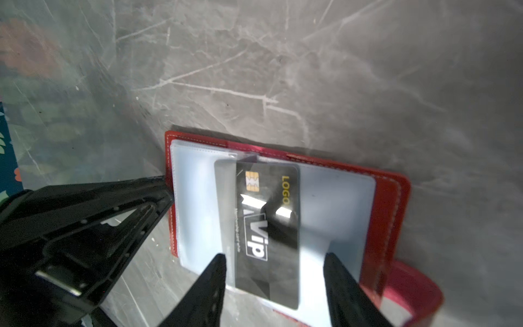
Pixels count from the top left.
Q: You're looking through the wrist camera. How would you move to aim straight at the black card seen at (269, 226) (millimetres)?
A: left by 1 mm / up by 6 mm
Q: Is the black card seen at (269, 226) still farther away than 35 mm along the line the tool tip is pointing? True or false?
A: false
